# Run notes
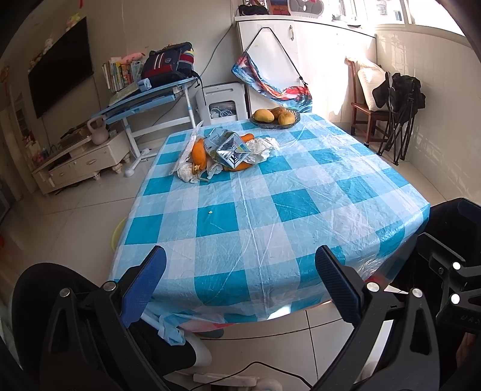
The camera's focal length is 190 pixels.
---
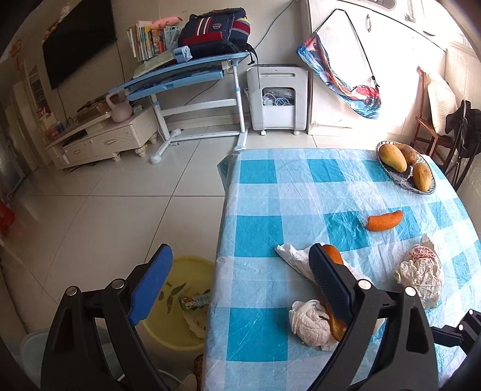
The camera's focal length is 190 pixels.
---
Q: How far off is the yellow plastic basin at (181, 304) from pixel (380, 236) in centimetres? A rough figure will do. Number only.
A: 50
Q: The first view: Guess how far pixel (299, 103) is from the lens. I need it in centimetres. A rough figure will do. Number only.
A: 122
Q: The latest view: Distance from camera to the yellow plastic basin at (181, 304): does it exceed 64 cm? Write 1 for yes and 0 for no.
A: 0
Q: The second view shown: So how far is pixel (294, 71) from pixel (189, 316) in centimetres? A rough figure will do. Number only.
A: 124
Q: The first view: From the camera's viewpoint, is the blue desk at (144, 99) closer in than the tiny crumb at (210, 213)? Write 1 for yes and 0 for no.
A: 0
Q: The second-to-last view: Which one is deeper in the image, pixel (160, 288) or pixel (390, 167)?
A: pixel (390, 167)
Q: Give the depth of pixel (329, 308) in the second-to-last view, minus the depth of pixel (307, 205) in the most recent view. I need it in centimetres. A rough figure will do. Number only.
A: 23
